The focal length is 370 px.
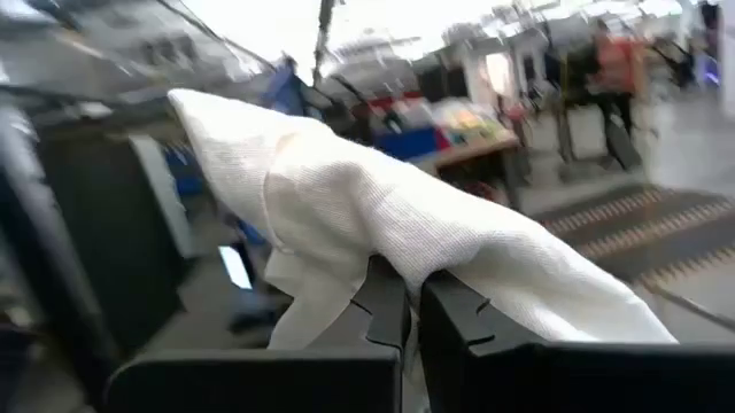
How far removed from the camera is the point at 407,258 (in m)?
0.09

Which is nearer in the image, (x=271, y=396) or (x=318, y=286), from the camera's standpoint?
(x=271, y=396)

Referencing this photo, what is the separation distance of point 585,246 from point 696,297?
2.963ft

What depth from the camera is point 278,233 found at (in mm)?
119

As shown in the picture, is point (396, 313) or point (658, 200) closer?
point (396, 313)

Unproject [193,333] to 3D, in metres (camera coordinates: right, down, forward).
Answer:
(-0.504, 0.353, 1.043)

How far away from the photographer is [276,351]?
0.04 m

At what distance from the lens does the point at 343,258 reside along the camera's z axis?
0.379ft

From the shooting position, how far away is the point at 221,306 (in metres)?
1.18

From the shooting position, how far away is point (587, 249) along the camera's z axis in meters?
2.88

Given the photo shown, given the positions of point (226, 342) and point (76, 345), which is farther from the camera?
point (226, 342)

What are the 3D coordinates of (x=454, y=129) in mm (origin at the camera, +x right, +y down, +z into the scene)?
(561, -542, 2561)

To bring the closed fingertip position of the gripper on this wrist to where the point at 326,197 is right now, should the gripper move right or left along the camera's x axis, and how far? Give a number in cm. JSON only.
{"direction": "left", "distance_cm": 2.4}

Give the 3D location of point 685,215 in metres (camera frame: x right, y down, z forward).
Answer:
(2.552, 0.058, 3.013)

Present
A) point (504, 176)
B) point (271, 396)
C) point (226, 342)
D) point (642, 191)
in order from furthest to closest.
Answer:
1. point (642, 191)
2. point (504, 176)
3. point (226, 342)
4. point (271, 396)

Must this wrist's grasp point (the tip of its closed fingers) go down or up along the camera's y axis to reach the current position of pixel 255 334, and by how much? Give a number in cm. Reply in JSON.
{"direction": "down", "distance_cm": 31.1}

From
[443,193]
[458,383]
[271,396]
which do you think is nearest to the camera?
[271,396]

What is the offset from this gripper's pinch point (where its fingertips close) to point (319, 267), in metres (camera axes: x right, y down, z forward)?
(-0.028, 0.001, 0.014)

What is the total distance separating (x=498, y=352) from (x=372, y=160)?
6.4 centimetres

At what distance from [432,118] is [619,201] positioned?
2.31m

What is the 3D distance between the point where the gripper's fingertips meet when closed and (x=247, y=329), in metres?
1.00

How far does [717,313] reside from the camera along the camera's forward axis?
1924 millimetres

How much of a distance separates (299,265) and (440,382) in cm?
6.7

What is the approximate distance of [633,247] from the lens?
2750 mm

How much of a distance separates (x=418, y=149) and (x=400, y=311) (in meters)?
2.48

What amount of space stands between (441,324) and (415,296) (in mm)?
18

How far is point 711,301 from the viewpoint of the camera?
2018 millimetres
